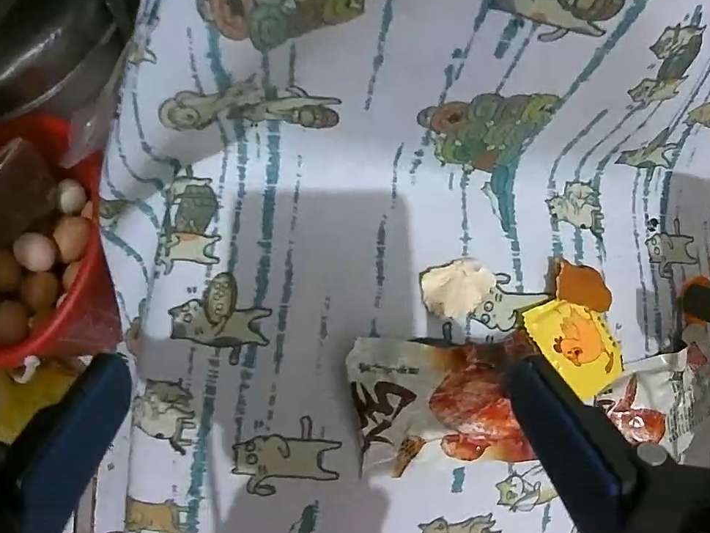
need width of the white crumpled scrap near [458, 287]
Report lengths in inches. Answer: Approximately 1.2 in.
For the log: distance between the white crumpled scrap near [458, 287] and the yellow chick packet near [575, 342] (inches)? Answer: Close to 2.9 in.
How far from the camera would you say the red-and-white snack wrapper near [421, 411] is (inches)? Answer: Close to 7.5 in.
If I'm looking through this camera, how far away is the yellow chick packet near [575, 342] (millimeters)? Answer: It's 207 mm away.
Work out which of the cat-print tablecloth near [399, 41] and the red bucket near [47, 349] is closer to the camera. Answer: Should be the cat-print tablecloth.
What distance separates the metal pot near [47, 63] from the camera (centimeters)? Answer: Depth: 35.1 cm.
